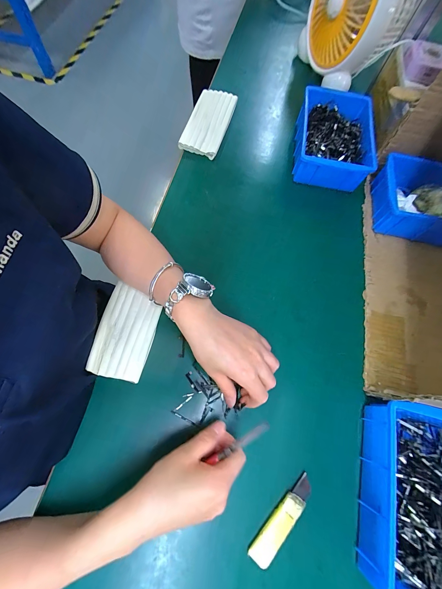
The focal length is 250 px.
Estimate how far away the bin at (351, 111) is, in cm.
49.0
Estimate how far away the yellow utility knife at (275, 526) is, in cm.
30.1
